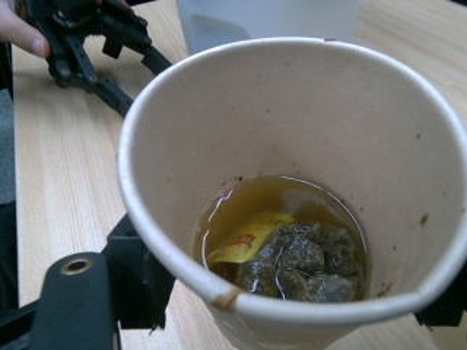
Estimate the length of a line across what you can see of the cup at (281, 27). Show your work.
Physical size ≈ 17.3 cm
Endpoints: (181, 27), (352, 27)
Apparent size = 352 - 181 = 171 px
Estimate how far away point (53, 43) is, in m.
0.274
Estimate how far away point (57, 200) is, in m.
0.250
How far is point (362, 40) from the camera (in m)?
0.400
